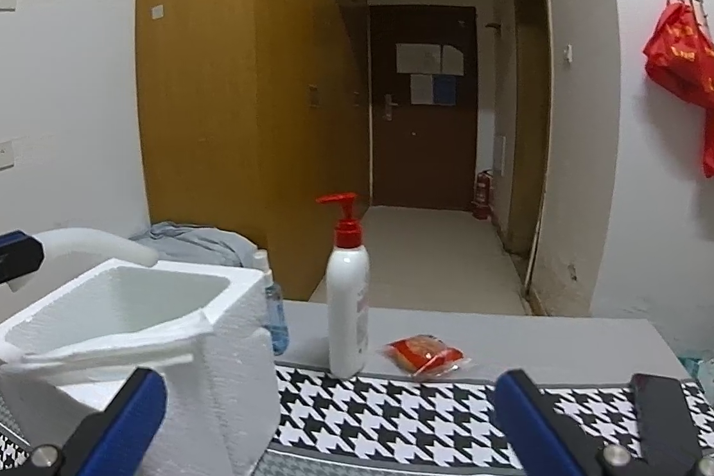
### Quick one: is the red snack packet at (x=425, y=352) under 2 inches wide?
Nope.

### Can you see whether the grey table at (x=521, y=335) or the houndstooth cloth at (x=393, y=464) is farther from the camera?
That's the grey table.

